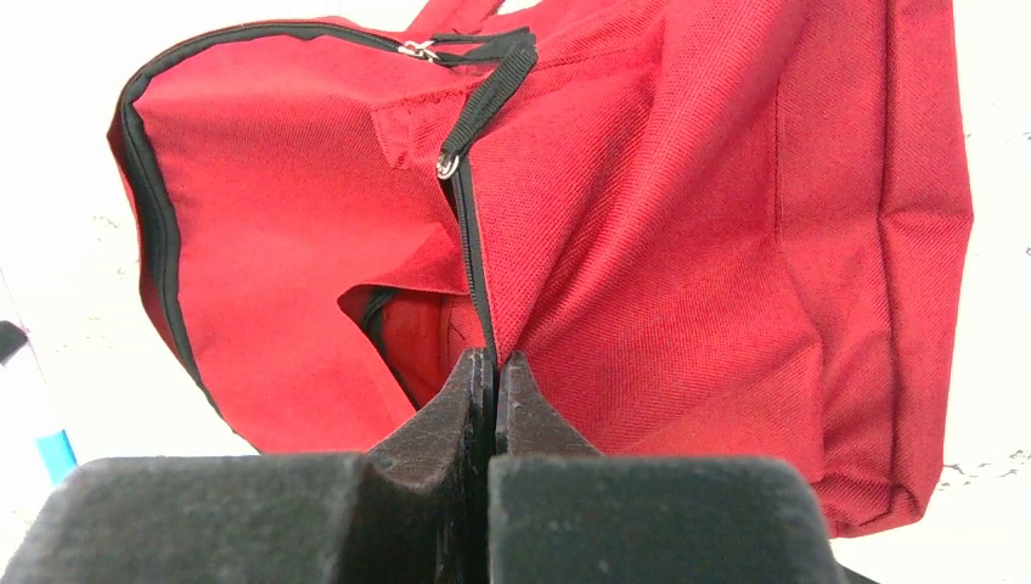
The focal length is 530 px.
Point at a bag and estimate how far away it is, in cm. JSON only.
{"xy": [638, 191], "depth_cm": 18.1}
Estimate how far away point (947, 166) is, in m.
0.22
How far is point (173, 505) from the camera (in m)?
0.03
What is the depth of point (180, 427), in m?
0.42
